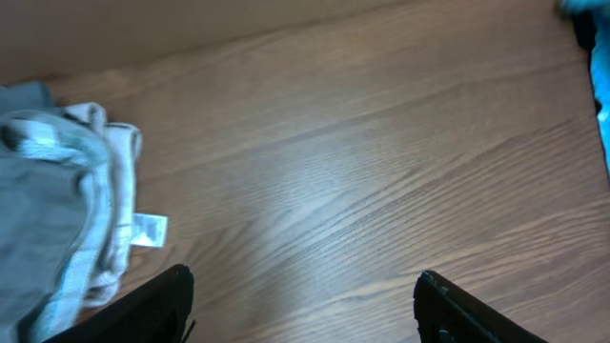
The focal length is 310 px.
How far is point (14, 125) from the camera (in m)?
0.29
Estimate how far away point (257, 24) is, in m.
0.42
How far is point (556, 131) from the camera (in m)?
0.46
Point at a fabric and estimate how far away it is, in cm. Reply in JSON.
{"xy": [121, 134], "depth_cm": 36.4}
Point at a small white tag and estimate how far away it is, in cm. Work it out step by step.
Location: (149, 232)
Endpoints: (133, 228), (166, 232)
Apparent size = sqrt((166 - 133)^2 + (232 - 228)^2) = 33 px
Actual size ≈ 3.9 cm
Distance from the camera = focal length * actual size / apparent size = 310 * 3.9 / 33 = 36.6 cm
